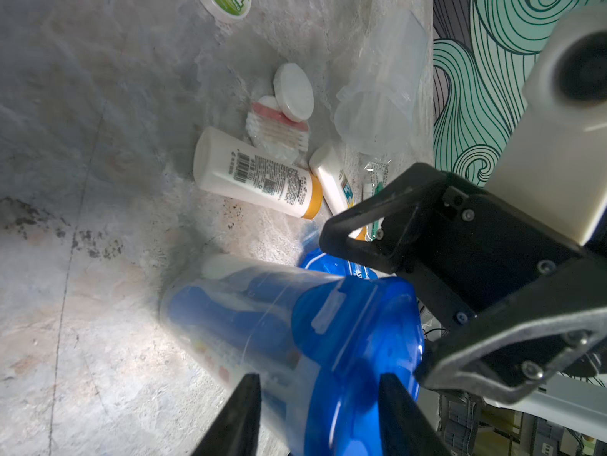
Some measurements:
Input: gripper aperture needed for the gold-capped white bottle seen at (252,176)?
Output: 3.7 centimetres or so.
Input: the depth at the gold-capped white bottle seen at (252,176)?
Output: The depth is 19.0 centimetres.
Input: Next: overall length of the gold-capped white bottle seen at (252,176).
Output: It measures roughly 11.7 centimetres.
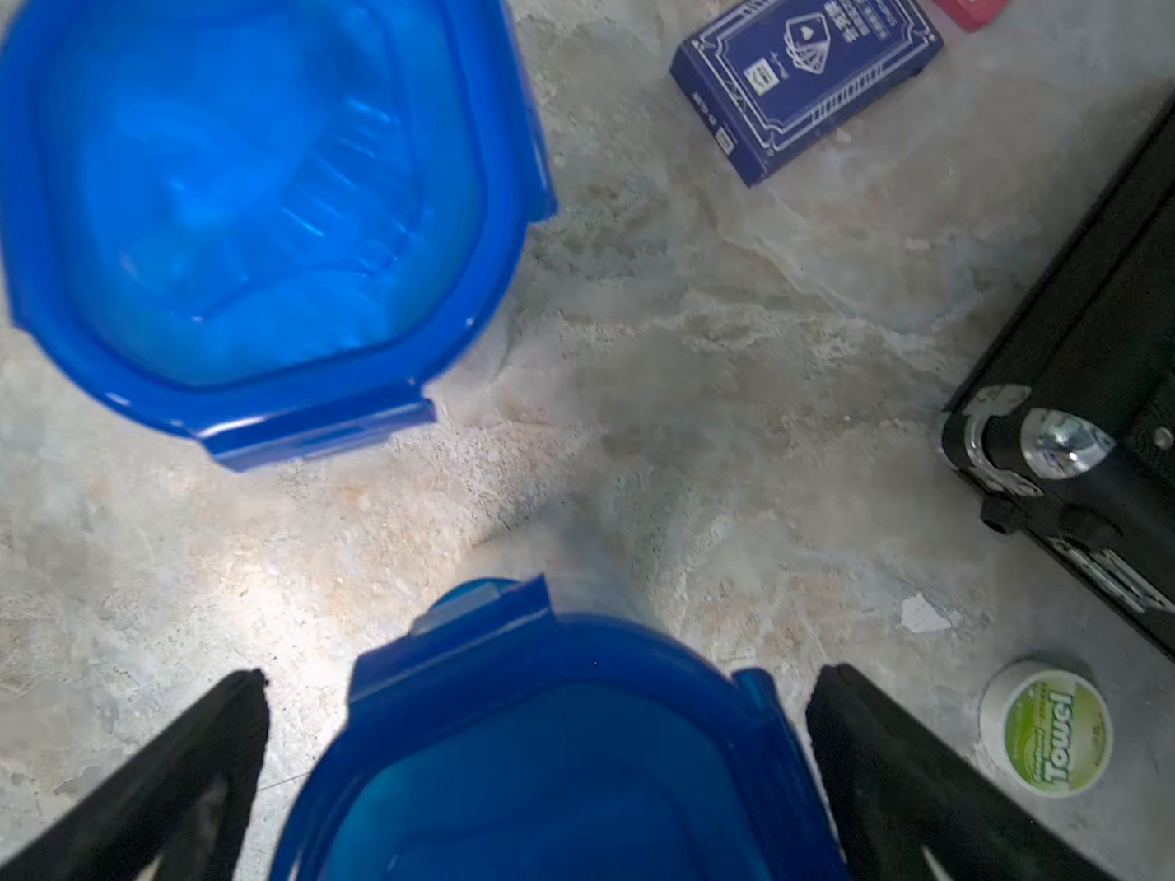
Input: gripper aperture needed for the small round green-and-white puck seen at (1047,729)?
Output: 5.2 centimetres or so.
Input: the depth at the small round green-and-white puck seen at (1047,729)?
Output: The depth is 21.9 centimetres.
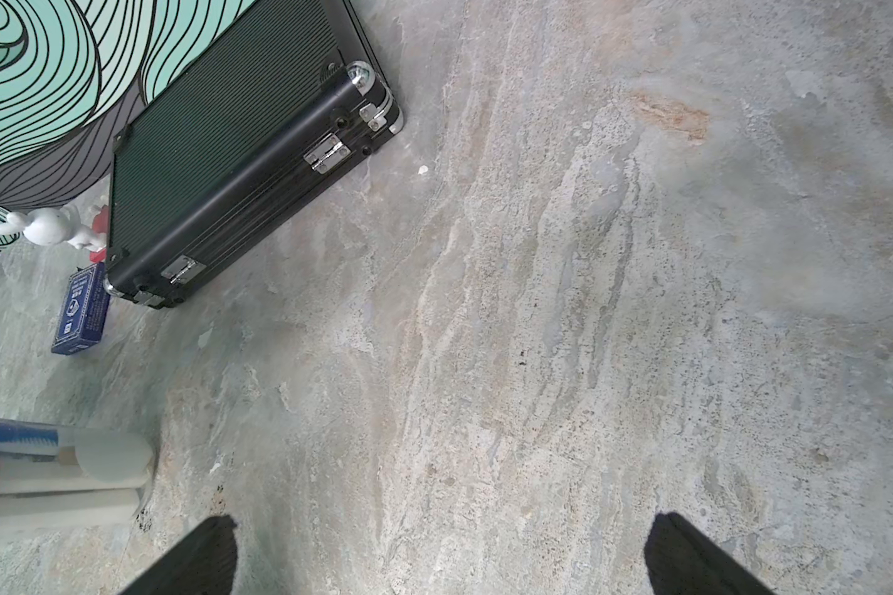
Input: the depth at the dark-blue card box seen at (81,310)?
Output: The depth is 47.3 centimetres.
